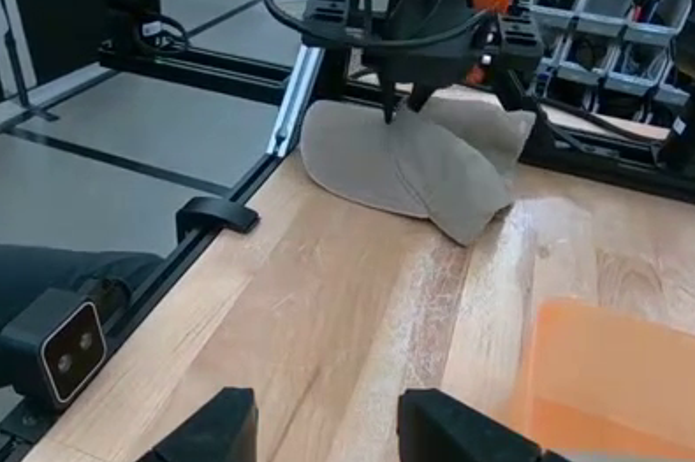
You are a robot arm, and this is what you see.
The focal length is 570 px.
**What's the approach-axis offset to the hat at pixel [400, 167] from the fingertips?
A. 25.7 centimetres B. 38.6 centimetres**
B

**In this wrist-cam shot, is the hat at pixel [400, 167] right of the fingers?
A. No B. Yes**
B

